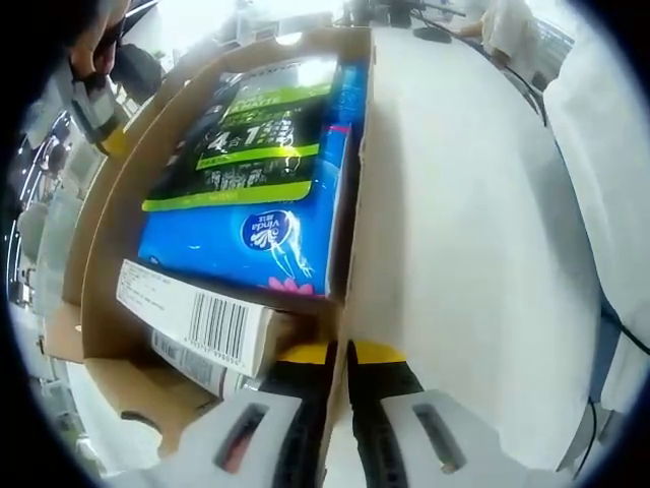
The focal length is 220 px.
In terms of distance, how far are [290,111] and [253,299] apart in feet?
0.345

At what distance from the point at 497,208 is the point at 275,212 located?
15.8 centimetres

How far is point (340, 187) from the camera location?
0.299ft

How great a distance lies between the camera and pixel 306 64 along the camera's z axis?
0.416 ft

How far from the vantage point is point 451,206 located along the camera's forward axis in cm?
13.5

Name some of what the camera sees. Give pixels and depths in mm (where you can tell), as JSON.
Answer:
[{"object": "small white carton", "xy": [193, 319], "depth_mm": 71}, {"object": "blue soft pack", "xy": [253, 219], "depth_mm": 86}, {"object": "white desk", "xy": [477, 234], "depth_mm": 127}, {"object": "shoe box", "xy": [350, 234]}]

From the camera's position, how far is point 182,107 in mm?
116

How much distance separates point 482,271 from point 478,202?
0.054m

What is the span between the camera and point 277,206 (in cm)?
8.5

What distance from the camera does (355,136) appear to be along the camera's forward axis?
0.113 meters

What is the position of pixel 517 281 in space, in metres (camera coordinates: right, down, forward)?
(0.130, 0.024, 0.112)

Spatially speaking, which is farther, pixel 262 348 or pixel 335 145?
pixel 335 145

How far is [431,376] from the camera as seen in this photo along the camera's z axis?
4.04 inches

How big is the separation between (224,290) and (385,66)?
326mm

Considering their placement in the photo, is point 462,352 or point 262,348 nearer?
point 262,348

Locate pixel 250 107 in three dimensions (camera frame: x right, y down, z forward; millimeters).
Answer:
(-59, -97, 116)

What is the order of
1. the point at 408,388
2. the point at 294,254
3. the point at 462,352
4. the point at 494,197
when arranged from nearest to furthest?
1. the point at 408,388
2. the point at 294,254
3. the point at 462,352
4. the point at 494,197

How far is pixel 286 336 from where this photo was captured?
0.084 metres
